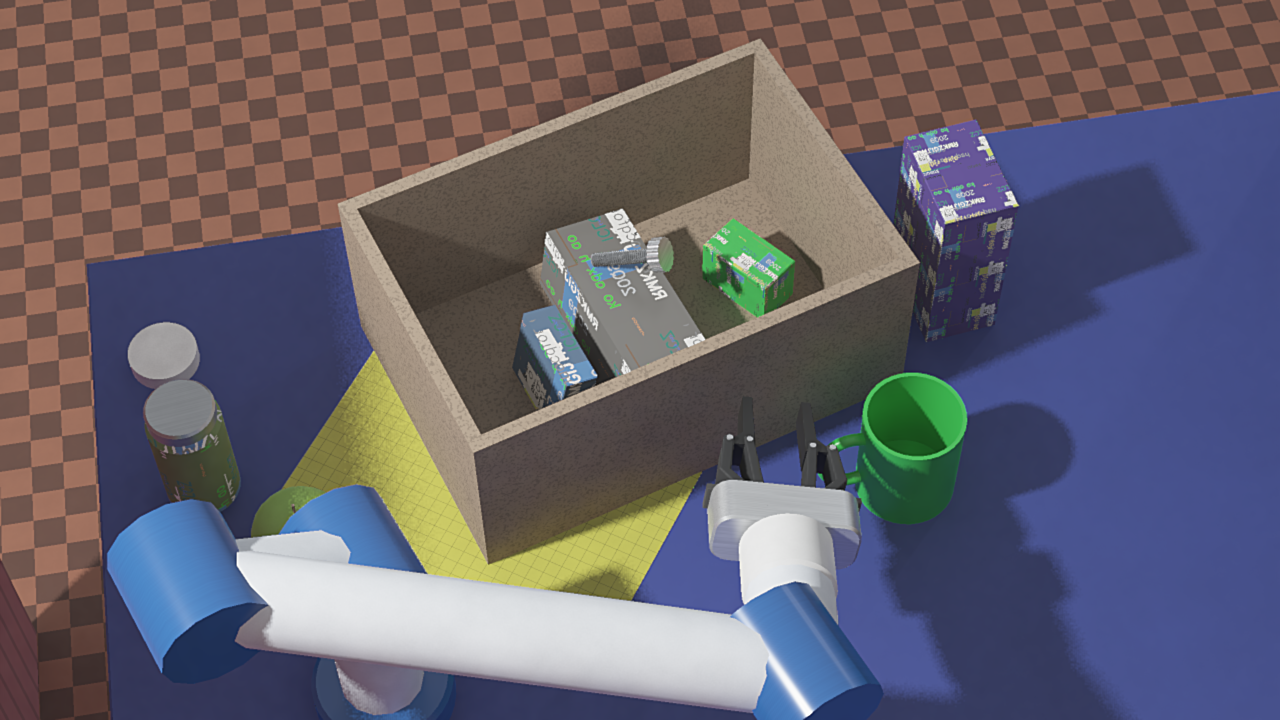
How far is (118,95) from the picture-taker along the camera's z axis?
9.805ft

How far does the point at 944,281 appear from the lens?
1.90m

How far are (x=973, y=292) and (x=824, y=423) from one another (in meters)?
0.16

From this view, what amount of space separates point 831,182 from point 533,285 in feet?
0.94

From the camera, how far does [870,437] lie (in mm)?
1806

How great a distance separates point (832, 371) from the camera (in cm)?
187.7

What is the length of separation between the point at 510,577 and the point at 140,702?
0.988ft

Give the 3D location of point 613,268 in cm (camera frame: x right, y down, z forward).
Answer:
(-2.2, -7.6, 192.7)

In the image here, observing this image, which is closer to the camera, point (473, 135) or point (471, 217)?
point (471, 217)

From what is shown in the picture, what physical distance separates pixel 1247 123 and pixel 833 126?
90.0 cm

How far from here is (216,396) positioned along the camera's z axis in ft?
6.40

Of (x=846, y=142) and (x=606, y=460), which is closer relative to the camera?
(x=606, y=460)

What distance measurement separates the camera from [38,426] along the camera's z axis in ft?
8.88

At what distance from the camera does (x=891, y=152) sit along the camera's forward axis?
6.854ft

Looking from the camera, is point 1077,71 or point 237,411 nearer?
point 237,411

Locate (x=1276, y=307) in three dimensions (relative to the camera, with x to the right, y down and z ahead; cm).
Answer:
(54.3, -4.5, 199.0)

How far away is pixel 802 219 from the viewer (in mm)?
1982

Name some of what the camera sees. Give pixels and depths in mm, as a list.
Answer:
- mug (909,430): 1902 mm
- cap (163,354): 1956 mm
